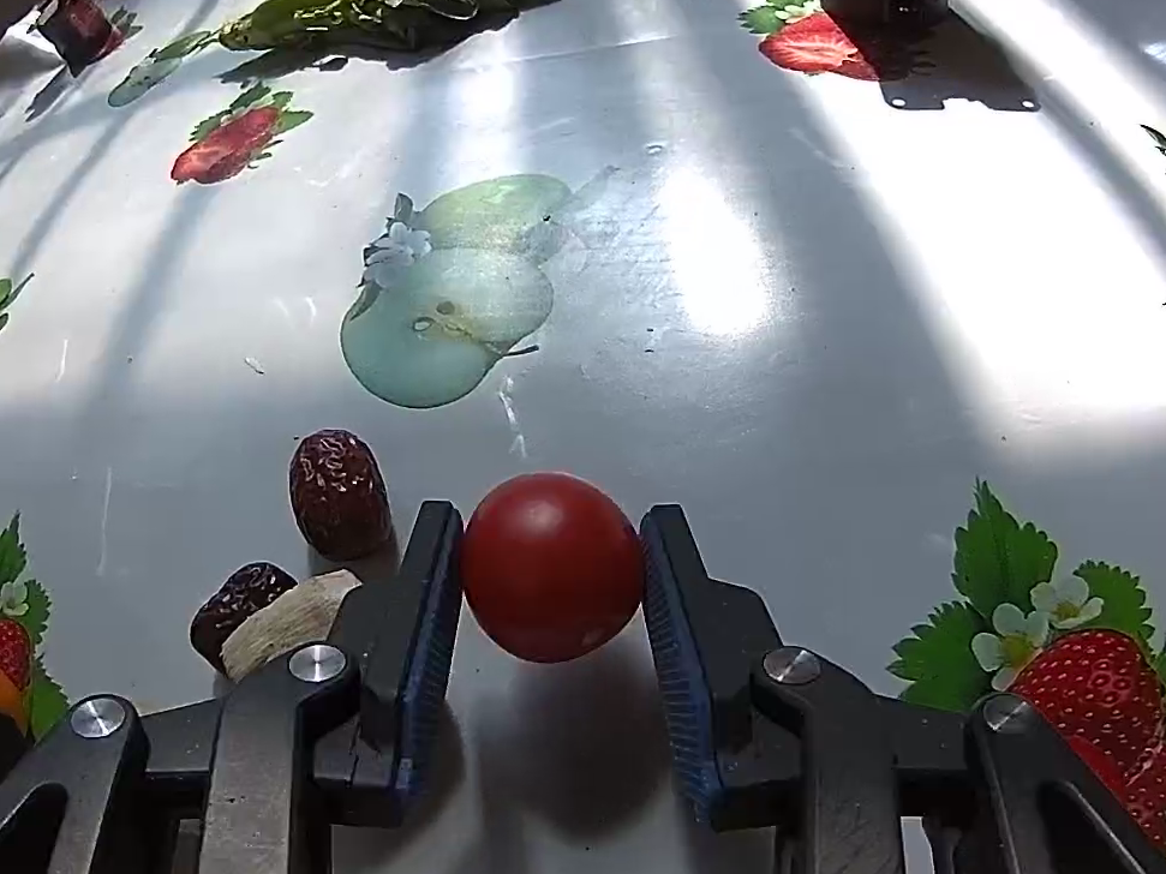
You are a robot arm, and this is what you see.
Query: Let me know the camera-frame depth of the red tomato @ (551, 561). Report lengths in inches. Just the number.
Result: 4.1
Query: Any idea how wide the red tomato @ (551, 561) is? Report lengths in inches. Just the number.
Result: 1.1
